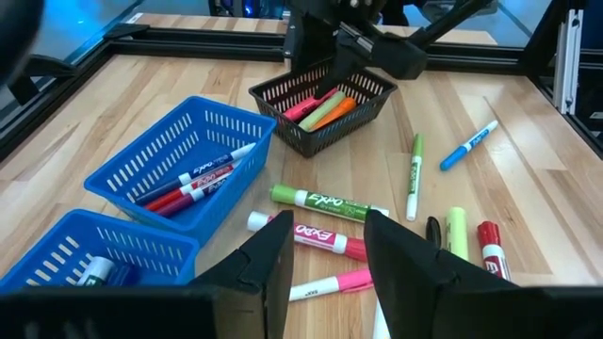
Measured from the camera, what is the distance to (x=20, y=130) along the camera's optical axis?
373 mm

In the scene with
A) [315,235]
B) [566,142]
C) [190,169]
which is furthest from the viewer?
[566,142]

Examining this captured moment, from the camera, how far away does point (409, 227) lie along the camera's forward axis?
0.303 meters

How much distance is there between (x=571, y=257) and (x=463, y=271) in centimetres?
31.7

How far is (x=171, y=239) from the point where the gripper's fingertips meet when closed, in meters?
0.159

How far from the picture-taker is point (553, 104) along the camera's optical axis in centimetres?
46.0

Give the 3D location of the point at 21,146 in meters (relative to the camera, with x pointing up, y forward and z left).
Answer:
(0.031, 0.366, 0.343)

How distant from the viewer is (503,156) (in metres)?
0.378

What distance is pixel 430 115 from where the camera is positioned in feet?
1.426

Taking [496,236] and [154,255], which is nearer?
[154,255]

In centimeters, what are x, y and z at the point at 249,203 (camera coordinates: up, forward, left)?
(-3.3, 31.9, 5.7)

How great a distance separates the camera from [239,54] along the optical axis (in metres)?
0.525

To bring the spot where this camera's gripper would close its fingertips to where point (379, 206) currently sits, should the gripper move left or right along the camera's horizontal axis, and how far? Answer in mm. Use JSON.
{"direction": "right", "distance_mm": 69}

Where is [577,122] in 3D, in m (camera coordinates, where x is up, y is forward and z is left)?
(0.070, 0.430, -0.390)

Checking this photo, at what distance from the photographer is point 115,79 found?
0.477 m

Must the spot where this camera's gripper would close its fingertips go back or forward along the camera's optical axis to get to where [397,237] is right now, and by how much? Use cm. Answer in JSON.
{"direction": "back", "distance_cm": 2.7}

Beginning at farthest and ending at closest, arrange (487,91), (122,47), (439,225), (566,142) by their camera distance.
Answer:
(122,47)
(487,91)
(566,142)
(439,225)

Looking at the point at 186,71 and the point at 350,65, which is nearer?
the point at 350,65

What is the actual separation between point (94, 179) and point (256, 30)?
0.472 m

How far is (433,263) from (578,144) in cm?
47.2

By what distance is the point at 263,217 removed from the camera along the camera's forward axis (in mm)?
288

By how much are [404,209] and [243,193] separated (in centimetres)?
17.1

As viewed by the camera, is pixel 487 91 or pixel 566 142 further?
pixel 487 91

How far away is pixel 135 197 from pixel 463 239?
12.54 inches

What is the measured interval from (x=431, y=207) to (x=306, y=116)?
20.0 cm

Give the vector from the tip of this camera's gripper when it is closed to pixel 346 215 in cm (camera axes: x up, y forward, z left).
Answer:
(-2.3, 19.2, -3.2)

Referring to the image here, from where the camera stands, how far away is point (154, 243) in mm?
233
